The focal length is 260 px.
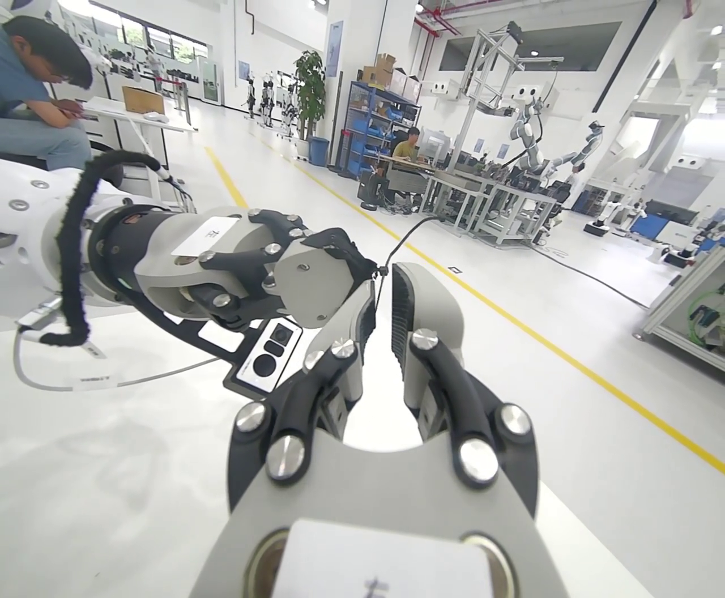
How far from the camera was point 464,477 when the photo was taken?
54 millimetres

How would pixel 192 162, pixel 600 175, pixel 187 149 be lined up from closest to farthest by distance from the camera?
pixel 192 162, pixel 187 149, pixel 600 175

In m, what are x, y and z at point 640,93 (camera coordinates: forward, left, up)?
(4.617, -4.704, 3.418)

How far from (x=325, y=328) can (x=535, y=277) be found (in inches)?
135.40

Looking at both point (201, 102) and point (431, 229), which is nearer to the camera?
point (431, 229)

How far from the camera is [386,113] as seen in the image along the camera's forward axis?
14.838 ft

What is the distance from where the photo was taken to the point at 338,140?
486.7 centimetres

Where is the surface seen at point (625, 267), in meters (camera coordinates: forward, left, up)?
(4.310, -4.112, 0.208)

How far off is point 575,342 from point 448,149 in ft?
11.256

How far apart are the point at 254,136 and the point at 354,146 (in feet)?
8.628

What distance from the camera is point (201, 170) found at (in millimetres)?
3221

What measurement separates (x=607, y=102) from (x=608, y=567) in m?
6.946

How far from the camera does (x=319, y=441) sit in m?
0.062

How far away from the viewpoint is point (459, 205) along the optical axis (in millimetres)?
4112

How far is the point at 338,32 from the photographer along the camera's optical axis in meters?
4.220

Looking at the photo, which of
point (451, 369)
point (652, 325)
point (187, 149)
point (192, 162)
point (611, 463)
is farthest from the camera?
point (187, 149)

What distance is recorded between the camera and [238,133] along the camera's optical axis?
549.0 centimetres

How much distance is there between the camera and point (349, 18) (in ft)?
13.256

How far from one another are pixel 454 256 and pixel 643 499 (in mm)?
2252

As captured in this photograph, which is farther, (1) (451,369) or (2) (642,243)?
(2) (642,243)

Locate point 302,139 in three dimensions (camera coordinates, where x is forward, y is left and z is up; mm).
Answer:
(5205, 1688, 2914)

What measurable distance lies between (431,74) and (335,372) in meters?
7.915

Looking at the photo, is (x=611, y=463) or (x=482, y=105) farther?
(x=482, y=105)
